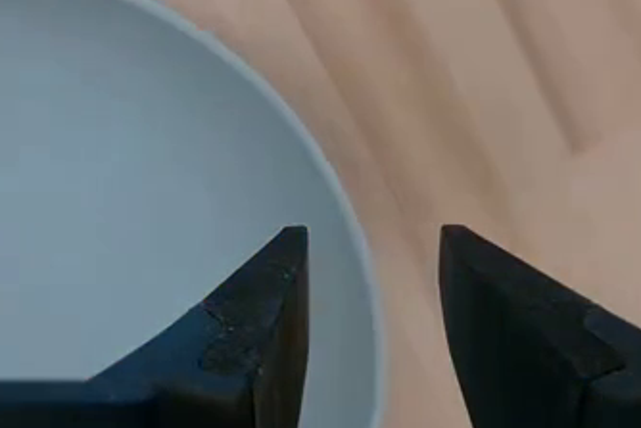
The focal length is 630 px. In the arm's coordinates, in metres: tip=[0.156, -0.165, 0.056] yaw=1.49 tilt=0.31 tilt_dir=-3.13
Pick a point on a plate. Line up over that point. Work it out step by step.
Plate: pixel (12, 160)
Where the gripper would land: (368, 195)
Offset right in the image ≈ -0.101 m
Offset up in the image ≈ 0.010 m
Image right, in the arm's axes = (cos(yaw), sin(yaw)) = (cos(1.49), sin(1.49)) = (0.081, 0.997)
Image up, in the arm's axes = (-sin(yaw), cos(yaw)) = (-0.997, 0.081)
Move = offset right · image right + offset up · image up = -0.101 · (0.081, 0.997) + 0.010 · (-0.997, 0.081) = (-0.018, -0.100) m
New position = tip + move = (0.156, -0.165) + (-0.018, -0.100) = (0.138, -0.265) m
Length of the move = √((-0.018)² + (-0.100)²) = 0.102 m
Lined up before the move (within 0.02 m)? 0.102 ≥ 0.02, so no
